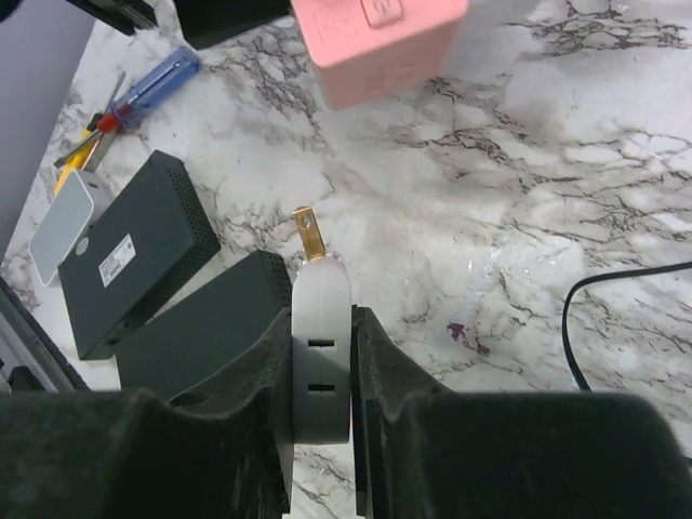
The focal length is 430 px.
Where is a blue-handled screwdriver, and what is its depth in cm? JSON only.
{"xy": [167, 78], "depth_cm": 36.5}
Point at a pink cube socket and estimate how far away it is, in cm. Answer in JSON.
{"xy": [373, 49], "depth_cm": 15.0}
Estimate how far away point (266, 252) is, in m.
0.275
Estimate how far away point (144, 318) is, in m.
0.343
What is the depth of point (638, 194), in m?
0.193
